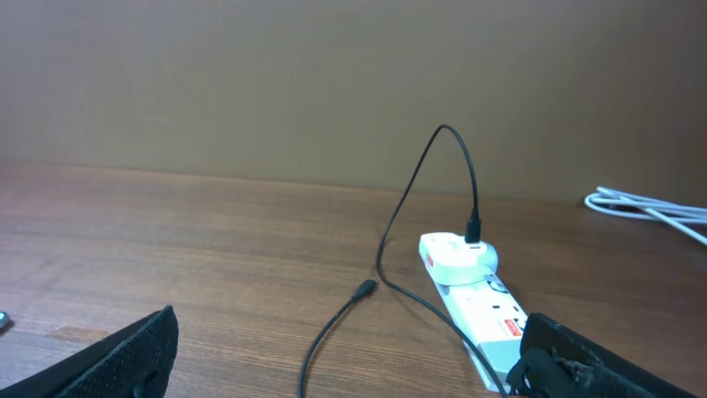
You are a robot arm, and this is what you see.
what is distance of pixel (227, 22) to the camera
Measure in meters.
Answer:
0.555 meters.
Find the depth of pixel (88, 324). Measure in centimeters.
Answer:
33.5 centimeters.
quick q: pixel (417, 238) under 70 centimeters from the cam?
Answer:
Yes.
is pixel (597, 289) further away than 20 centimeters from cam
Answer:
Yes.
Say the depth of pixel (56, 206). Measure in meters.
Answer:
0.548 meters.
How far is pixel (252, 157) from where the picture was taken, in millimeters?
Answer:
650 millimeters.
